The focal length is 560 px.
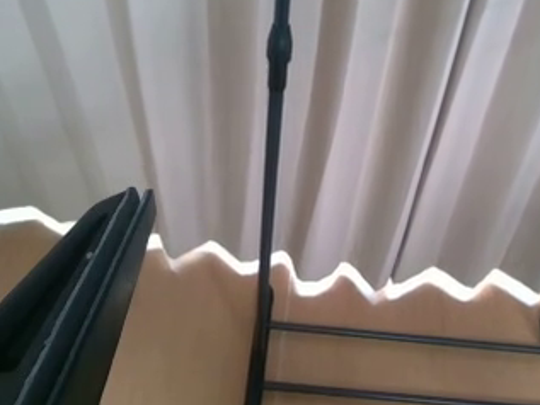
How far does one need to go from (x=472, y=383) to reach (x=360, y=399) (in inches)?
11.26

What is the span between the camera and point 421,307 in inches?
58.18

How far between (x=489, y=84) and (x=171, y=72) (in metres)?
0.639

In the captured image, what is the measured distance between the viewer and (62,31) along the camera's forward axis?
1.138m

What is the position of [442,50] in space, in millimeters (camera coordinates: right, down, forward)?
(311, -276, 997)

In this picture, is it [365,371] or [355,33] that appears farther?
[365,371]

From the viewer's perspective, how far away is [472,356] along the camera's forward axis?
1367 millimetres

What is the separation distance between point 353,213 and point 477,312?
46.1 centimetres

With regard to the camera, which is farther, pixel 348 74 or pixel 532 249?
pixel 532 249

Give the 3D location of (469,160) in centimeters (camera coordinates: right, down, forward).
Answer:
(44.8, -9.4, 122.6)

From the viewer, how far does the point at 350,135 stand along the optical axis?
3.898ft

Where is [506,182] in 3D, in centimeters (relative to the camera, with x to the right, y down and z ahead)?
(53.7, -4.5, 122.6)

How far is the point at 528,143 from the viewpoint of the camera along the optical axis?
1144 mm

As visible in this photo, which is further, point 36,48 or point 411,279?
point 411,279

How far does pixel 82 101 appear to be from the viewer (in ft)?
4.116

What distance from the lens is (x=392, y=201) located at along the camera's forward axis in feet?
4.195

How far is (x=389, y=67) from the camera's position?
108.9cm

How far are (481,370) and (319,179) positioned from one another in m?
0.635

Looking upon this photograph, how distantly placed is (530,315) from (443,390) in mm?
370

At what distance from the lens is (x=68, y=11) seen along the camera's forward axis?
3.628ft

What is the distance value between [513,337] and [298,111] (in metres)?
0.839
